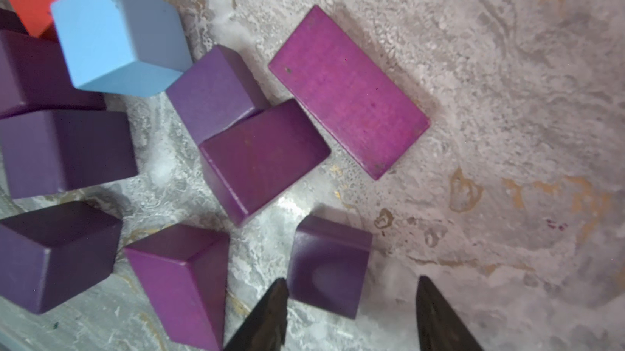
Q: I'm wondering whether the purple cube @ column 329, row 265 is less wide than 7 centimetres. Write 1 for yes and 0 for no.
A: 1
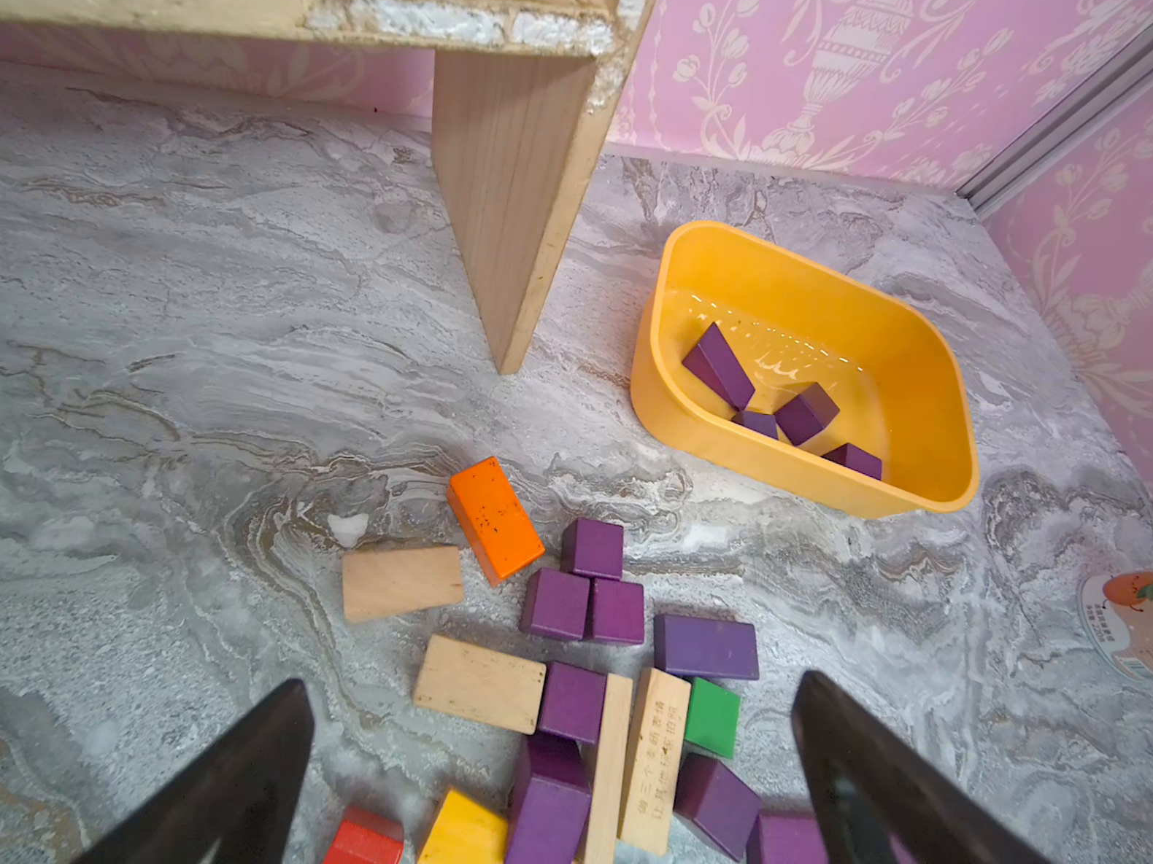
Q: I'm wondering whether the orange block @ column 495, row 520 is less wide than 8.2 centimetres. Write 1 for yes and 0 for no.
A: 1
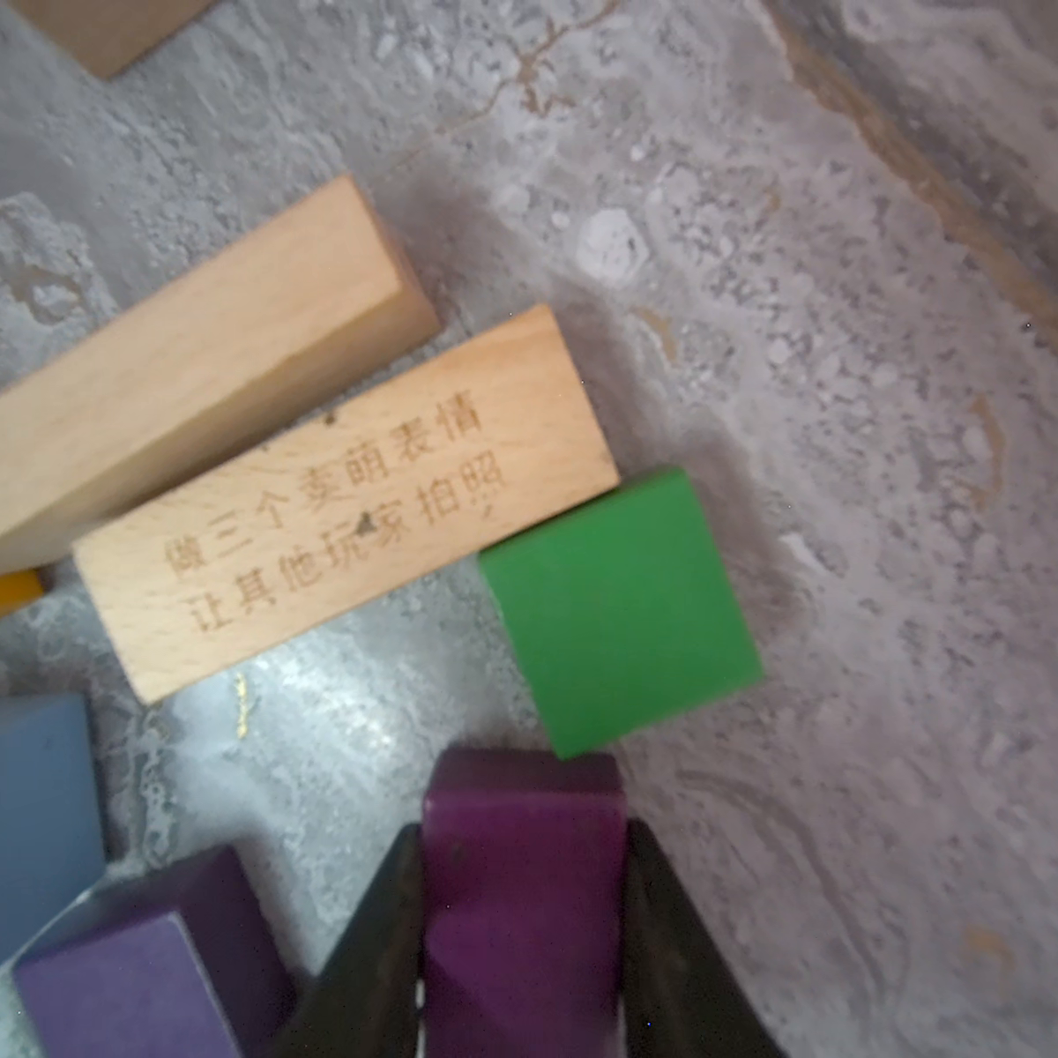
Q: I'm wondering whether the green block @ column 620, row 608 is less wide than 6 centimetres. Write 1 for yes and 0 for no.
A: 1
